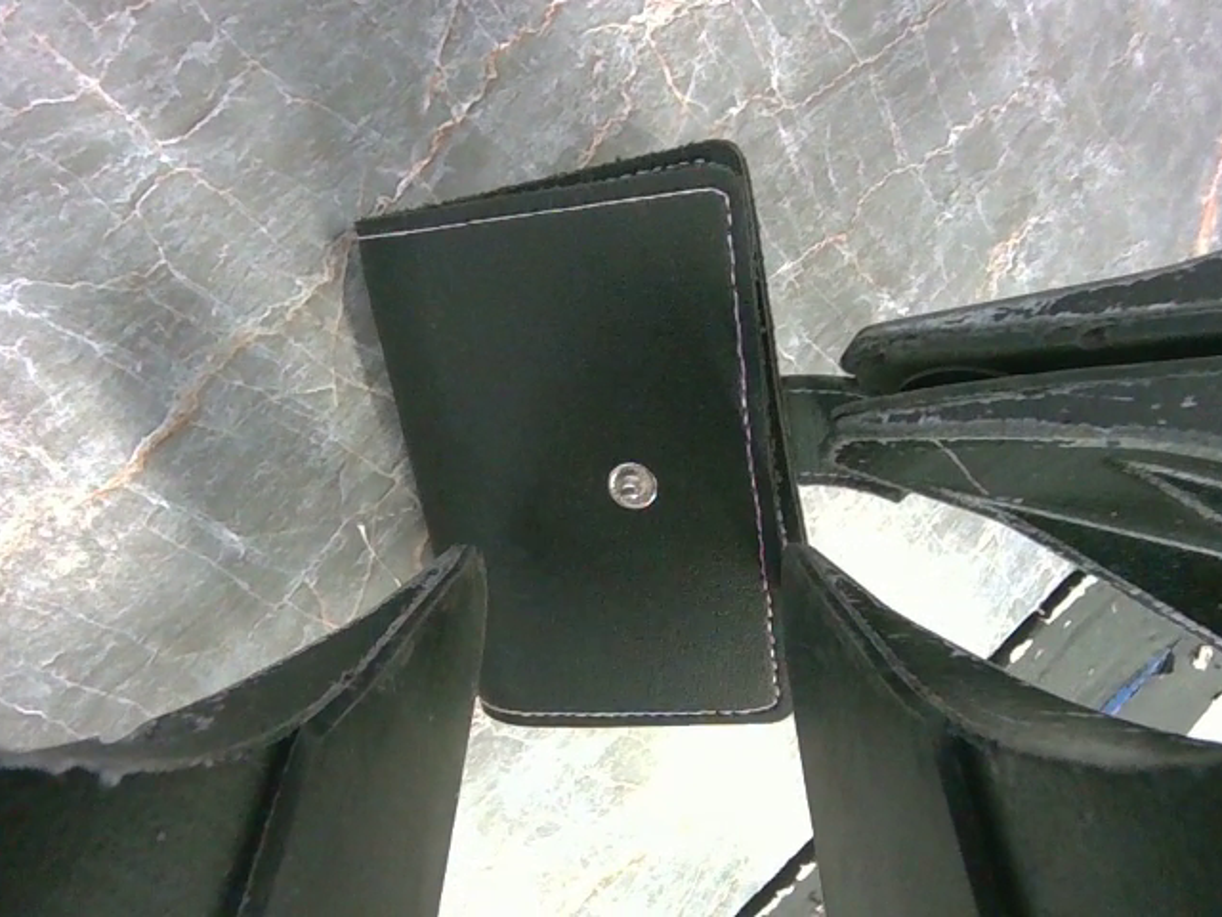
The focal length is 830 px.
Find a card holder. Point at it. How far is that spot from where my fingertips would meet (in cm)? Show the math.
Where the fingertips would meet: at (630, 564), depth ≈ 14.9 cm
Card holder: at (581, 383), depth ≈ 14.1 cm
Forward = object depth - fingertip depth = 14.1 - 14.9 = -0.8 cm
Right of the fingertips ≈ -0.8 cm
Down from the fingertips ≈ -3.2 cm
Straight-line distance = sqrt(forward^2 + right^2 + down^2) = sqrt((-0.8)^2 + (-0.8)^2 + (-3.2)^2) = 3.4 cm
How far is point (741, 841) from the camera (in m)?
0.241
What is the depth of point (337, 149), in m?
0.156
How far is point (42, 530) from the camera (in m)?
0.144
